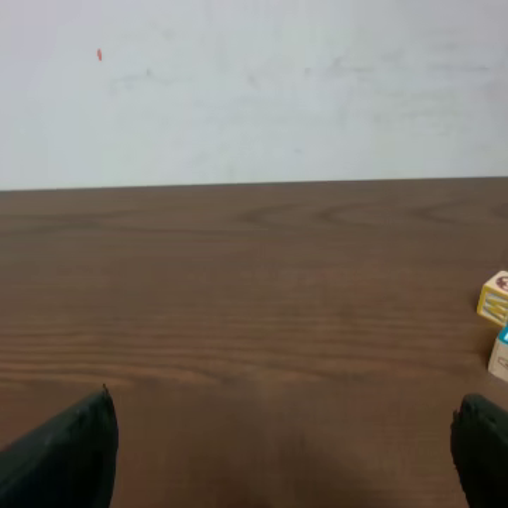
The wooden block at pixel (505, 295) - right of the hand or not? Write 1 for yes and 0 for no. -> 1
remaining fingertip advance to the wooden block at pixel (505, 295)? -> about 0.226 meters
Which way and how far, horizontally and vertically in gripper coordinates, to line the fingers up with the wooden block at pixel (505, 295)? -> 0.166 meters right, 0.107 meters down
